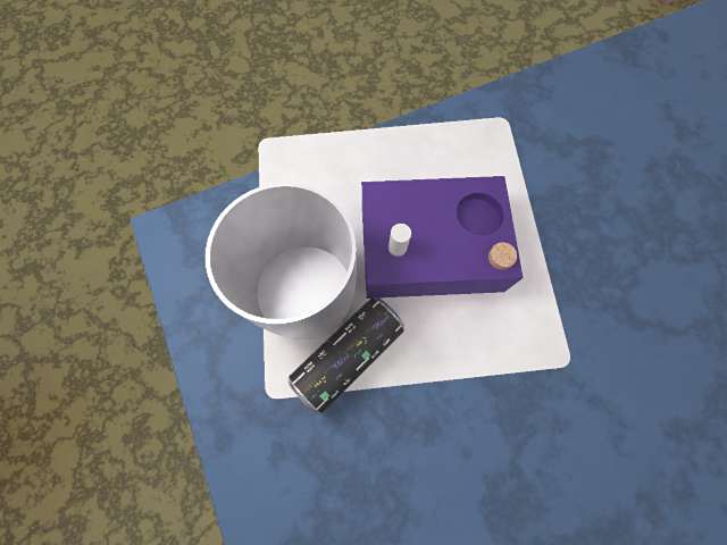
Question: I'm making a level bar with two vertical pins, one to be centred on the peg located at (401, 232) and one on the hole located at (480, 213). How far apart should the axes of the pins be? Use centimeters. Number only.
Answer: 10.4

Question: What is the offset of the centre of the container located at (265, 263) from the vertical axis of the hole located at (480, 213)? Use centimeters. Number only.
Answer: 22.0

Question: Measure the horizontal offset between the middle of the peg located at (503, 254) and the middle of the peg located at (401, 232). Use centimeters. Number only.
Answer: 11.4

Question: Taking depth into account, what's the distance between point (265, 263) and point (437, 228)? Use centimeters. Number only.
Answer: 21.2

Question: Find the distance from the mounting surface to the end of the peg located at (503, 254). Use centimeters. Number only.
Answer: 1.0

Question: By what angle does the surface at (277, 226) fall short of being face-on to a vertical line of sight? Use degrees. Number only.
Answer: 88

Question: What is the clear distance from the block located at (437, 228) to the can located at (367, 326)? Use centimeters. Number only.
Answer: 0.7

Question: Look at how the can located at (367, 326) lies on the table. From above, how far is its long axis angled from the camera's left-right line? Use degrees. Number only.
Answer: 44

